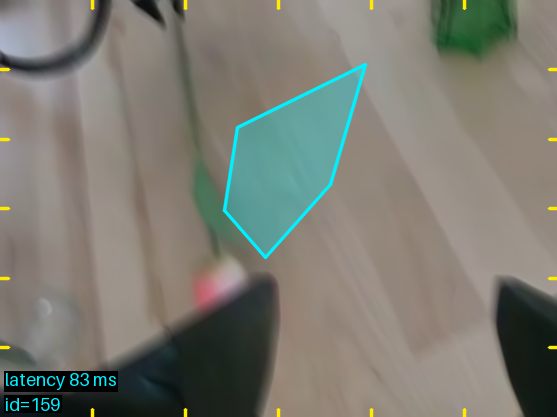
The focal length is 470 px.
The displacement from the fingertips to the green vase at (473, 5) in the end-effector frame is 7.8 centimetres to the right, 8.0 centimetres up and 26.4 centimetres forward.
